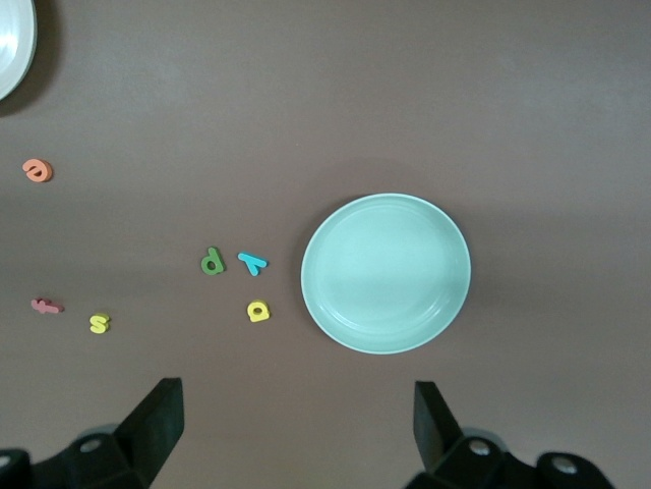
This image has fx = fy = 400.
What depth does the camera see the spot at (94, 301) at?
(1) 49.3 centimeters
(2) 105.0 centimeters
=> (1)
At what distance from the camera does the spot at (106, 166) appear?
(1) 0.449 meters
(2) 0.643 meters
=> (1)
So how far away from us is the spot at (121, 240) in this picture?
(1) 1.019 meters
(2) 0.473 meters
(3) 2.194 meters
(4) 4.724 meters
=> (2)
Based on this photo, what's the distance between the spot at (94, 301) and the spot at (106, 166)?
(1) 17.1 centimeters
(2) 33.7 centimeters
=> (1)
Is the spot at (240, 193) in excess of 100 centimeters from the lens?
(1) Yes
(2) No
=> (2)
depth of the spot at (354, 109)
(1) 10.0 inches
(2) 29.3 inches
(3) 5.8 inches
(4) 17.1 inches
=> (4)
